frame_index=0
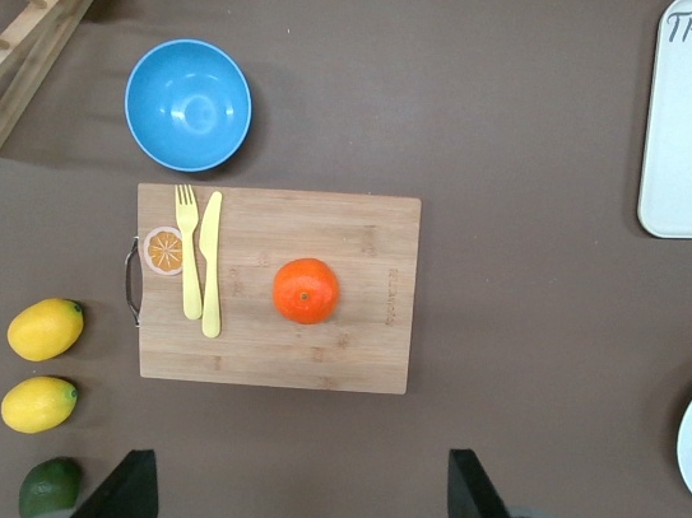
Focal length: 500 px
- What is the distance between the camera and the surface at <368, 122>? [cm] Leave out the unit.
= 57.1
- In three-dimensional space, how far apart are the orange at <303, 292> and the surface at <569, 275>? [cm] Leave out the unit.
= 31.7
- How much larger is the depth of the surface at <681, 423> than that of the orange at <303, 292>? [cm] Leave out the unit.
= 9.0
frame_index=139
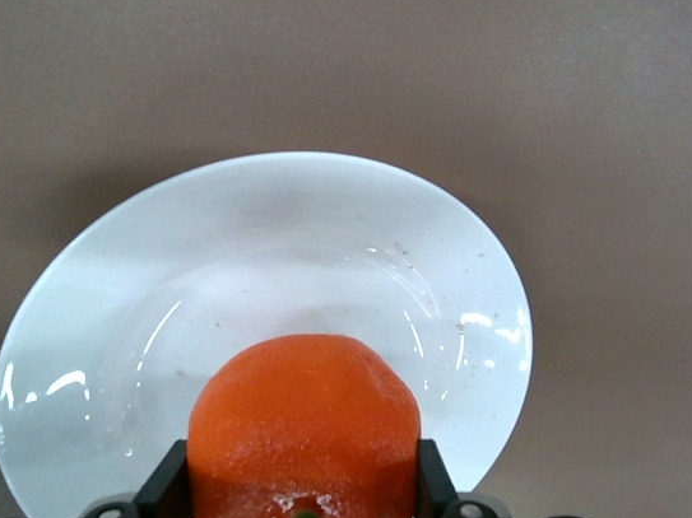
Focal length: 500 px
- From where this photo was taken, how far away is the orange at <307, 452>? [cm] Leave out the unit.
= 12.4
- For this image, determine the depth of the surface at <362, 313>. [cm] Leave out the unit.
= 23.0
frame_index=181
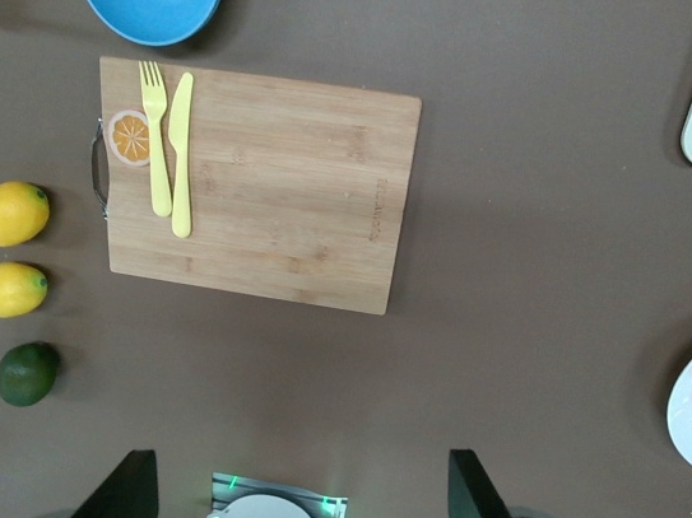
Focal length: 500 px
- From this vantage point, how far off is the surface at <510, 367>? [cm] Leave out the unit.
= 58.5
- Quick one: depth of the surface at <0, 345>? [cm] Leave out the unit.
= 64.1
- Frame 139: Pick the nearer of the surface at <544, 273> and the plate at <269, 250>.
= plate at <269, 250>
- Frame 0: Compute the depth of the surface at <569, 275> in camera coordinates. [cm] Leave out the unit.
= 59.1
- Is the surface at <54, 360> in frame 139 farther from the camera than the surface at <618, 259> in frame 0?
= No.
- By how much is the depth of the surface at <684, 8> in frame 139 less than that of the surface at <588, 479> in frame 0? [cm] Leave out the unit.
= 40.0
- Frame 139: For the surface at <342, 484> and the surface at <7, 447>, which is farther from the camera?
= surface at <7, 447>
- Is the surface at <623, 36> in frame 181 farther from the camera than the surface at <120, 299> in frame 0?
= No.
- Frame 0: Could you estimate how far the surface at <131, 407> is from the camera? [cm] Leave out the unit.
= 61.5
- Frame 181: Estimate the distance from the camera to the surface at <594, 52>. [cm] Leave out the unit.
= 47.1
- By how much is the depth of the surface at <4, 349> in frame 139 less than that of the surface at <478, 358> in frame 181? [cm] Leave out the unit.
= 41.9
